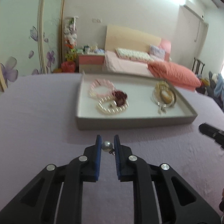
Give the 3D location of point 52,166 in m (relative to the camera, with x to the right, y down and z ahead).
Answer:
(-0.043, 0.040, 0.060)

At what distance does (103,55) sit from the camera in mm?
1647

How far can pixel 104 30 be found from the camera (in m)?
1.589

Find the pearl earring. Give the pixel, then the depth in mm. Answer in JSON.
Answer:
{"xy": [106, 147], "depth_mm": 112}

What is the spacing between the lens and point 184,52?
1946 millimetres

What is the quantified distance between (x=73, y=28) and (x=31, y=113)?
189.1 centimetres

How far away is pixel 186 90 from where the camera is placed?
17.57 inches

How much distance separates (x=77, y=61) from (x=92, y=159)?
2.050 m

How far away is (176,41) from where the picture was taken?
5.766 ft

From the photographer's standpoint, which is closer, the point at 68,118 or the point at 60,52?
the point at 68,118

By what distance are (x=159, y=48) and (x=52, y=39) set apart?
2.104m

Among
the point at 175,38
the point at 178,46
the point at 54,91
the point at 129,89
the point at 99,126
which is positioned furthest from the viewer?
the point at 178,46

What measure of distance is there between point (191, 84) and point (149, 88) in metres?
1.239

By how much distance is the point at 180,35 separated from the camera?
64.37 inches

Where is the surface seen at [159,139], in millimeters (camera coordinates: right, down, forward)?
(102, 59, 203)

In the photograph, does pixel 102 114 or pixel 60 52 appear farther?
pixel 60 52

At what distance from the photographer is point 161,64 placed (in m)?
1.149

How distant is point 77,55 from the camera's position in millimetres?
1664
